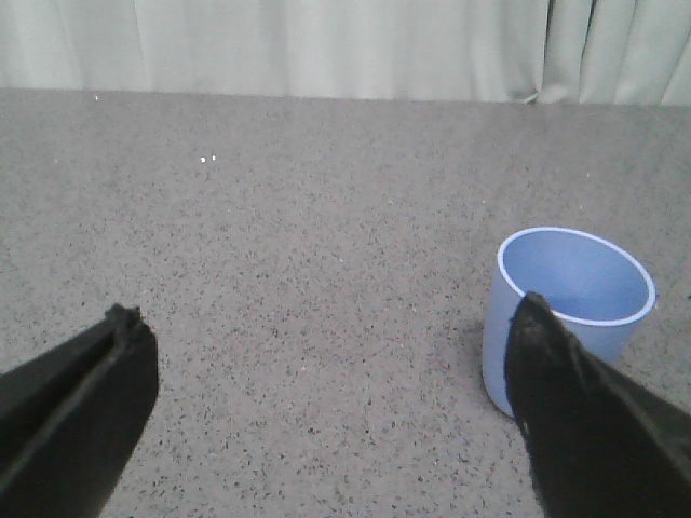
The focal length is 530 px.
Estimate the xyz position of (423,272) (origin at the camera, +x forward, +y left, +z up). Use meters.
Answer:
(0.438, -0.064, -0.031)

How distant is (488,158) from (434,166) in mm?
69

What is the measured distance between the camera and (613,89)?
73.2 centimetres

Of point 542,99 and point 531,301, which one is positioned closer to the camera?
point 531,301

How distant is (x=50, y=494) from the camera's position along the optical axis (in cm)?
7.0

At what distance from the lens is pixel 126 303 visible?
1.298 ft

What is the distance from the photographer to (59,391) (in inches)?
2.89

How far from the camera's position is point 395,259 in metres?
0.449

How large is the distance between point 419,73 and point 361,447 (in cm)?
53.2

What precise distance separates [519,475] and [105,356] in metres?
0.283

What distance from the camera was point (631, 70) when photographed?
0.718 metres

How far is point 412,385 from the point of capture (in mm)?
348

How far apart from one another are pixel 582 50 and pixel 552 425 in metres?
0.721

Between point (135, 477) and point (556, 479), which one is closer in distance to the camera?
point (556, 479)

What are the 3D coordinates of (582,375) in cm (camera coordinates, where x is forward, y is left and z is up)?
(8.2, -3.6, -2.2)

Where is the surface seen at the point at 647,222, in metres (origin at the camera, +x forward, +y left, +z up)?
(0.509, -0.287, 0.012)

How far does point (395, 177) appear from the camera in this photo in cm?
55.9

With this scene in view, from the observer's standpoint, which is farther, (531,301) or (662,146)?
(662,146)

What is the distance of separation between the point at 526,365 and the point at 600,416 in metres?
0.020

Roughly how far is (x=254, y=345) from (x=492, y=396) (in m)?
0.162

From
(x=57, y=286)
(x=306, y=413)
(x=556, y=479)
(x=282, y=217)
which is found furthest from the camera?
(x=282, y=217)

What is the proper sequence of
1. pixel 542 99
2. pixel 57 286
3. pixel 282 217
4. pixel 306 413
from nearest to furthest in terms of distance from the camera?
1. pixel 306 413
2. pixel 57 286
3. pixel 282 217
4. pixel 542 99

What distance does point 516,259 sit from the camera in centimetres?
31.3
